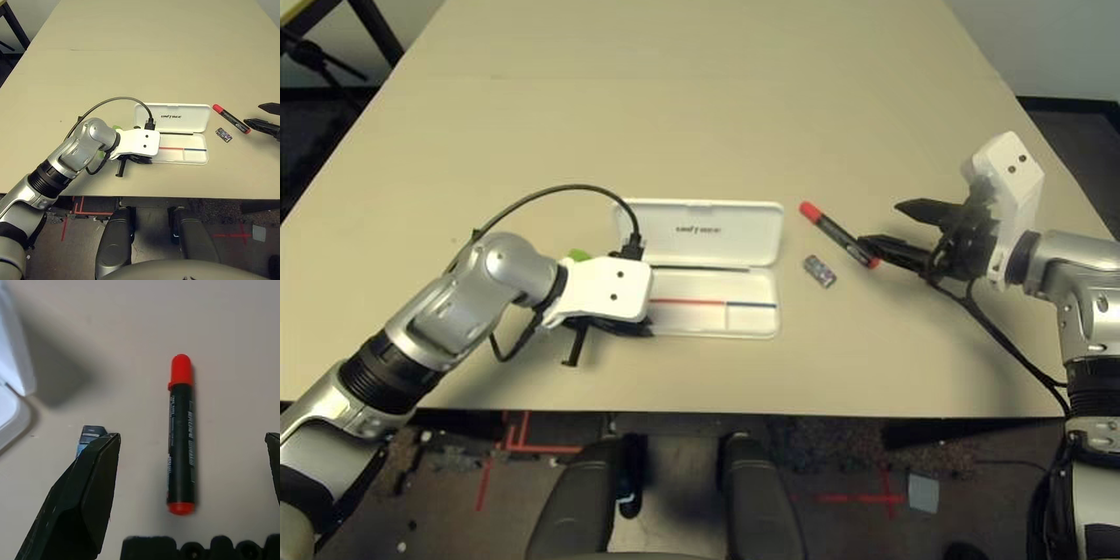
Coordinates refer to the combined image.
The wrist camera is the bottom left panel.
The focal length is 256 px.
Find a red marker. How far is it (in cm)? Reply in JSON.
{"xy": [181, 435], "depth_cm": 17.7}
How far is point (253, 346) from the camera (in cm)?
22.8
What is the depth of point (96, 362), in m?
0.224
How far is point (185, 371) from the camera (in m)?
0.202
